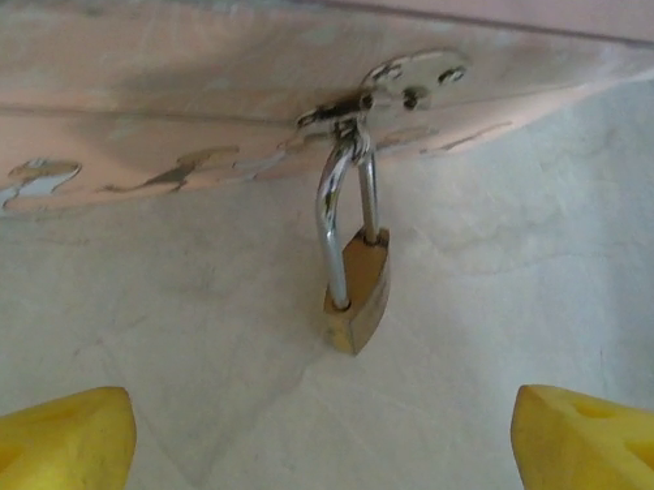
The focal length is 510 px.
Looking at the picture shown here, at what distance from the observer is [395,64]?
0.084 metres

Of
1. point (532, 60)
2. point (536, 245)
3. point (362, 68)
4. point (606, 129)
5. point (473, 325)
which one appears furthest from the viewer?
point (606, 129)

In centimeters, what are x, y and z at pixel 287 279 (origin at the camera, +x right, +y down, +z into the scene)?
(-1.2, 1.0, 15.1)

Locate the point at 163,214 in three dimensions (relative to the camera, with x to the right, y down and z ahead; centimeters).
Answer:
(-4.3, -0.8, 13.3)

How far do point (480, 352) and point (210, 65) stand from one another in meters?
0.159

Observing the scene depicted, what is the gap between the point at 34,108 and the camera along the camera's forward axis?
0.207ft

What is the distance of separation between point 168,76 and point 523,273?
0.618 ft

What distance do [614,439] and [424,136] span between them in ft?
0.329

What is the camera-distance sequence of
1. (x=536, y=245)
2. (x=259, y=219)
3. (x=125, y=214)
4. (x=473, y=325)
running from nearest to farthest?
(x=125, y=214)
(x=259, y=219)
(x=473, y=325)
(x=536, y=245)

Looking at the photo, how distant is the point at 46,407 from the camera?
8.1 cm

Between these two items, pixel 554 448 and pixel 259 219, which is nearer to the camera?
pixel 554 448

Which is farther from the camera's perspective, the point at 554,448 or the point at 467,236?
the point at 467,236

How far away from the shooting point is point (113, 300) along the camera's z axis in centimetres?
12.2

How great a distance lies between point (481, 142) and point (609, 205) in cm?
11.2

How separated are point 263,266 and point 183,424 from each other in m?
0.046

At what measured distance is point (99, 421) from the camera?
0.081 meters

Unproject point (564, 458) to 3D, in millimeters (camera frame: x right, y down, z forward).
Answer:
(36, 32, 79)

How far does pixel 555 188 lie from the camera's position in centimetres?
24.9

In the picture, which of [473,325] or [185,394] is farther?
[473,325]

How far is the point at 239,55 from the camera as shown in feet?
0.214

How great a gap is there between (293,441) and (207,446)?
2.5 centimetres

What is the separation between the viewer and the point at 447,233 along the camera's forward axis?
0.642ft

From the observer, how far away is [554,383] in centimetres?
21.5
